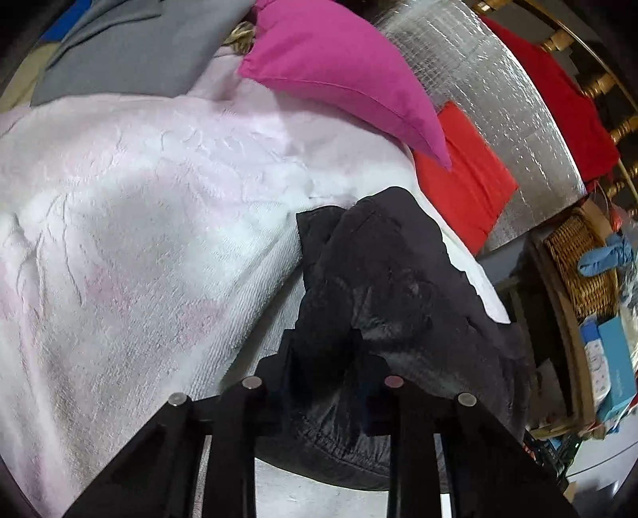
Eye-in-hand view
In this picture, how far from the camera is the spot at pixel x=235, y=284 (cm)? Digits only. 16.2
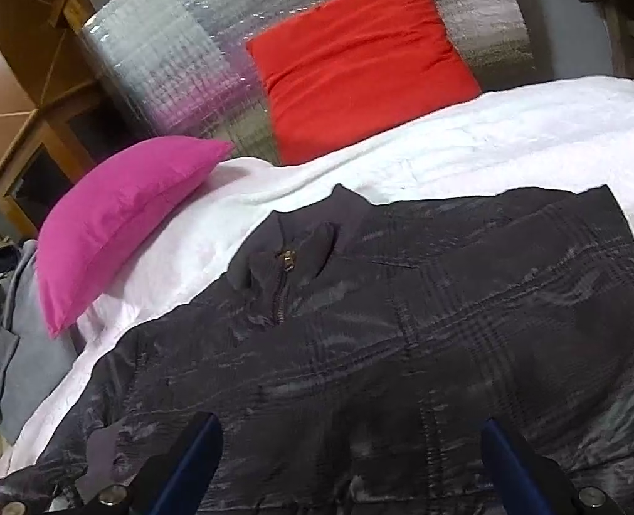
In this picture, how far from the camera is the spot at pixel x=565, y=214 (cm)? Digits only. 20.2
